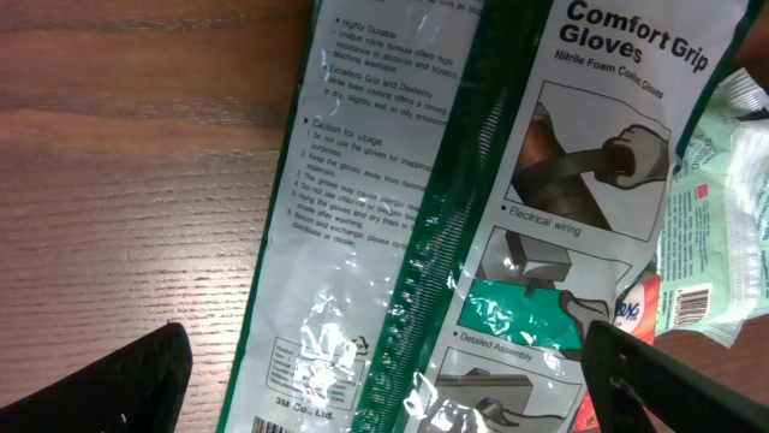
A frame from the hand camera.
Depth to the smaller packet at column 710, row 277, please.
17.3 cm.
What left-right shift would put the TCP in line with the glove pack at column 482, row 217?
3.3 cm to the right.
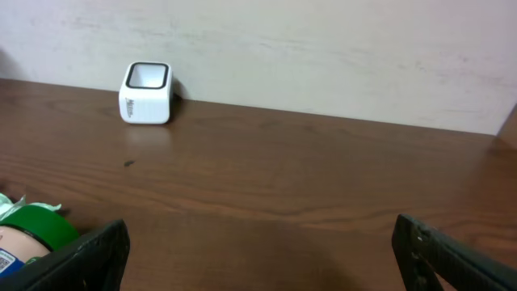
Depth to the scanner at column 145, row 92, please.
45.8 cm.
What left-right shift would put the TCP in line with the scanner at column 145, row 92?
19.6 cm to the left.
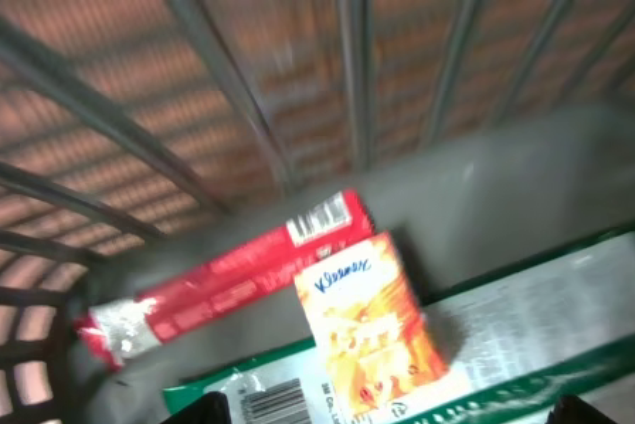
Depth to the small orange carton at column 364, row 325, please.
20.5 cm.
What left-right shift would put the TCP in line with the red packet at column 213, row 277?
8.7 cm to the left.
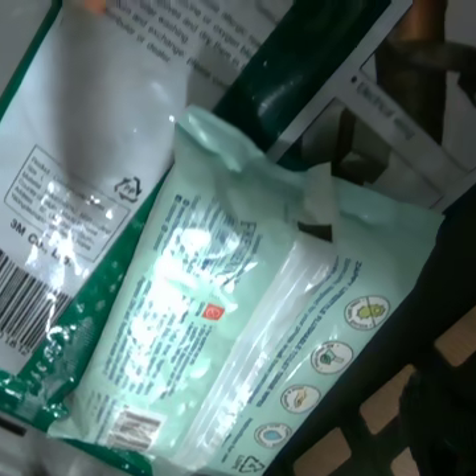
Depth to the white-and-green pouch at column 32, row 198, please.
13.3 cm.
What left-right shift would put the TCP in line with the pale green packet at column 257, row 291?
1.8 cm to the right.
